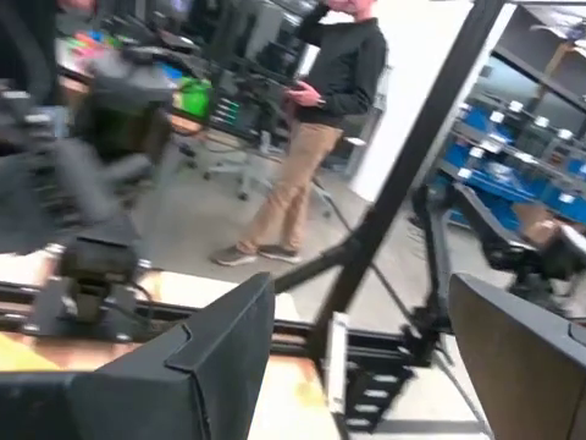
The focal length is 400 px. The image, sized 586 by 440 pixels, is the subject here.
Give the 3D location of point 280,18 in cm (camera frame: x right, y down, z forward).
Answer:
(-11.0, -184.2, 365.9)

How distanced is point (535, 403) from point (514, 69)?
5.387 metres

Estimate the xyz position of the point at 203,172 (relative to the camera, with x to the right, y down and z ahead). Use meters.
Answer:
(-0.766, -0.406, 3.518)

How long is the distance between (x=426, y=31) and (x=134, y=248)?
4204mm

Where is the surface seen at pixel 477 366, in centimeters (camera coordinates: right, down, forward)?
(4.2, 3.3, 8.6)

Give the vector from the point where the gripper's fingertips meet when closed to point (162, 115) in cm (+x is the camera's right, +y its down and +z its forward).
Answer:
(-12.8, -10.7, 23.2)

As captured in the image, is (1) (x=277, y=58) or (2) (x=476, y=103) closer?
(1) (x=277, y=58)

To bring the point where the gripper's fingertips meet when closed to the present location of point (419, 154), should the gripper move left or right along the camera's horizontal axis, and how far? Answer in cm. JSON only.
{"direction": "right", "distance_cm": 15.9}

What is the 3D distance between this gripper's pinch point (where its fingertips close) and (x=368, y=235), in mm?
498

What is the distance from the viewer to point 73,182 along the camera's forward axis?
0.249m

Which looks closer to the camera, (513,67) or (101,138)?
(101,138)

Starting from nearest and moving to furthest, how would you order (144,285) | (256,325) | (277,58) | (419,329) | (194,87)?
1. (256,325)
2. (144,285)
3. (419,329)
4. (194,87)
5. (277,58)

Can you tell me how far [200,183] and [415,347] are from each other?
2863 millimetres

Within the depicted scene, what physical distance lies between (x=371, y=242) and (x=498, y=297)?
52.3 cm

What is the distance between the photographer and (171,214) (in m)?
2.740

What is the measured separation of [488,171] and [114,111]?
4940mm

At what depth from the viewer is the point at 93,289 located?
545 millimetres

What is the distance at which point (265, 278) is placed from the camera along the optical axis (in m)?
0.102

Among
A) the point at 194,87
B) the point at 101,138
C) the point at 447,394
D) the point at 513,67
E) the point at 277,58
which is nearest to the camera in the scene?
the point at 101,138

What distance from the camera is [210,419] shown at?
0.210 ft

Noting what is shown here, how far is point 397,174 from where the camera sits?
1.848ft

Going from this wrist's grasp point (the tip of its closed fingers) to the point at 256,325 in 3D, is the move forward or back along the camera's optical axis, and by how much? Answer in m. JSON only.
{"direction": "back", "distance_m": 0.022}

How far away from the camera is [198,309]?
675 millimetres

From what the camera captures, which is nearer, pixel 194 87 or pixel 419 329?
pixel 419 329

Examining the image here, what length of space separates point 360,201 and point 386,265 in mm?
1291

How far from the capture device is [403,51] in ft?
13.223

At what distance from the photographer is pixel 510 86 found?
176.87 inches
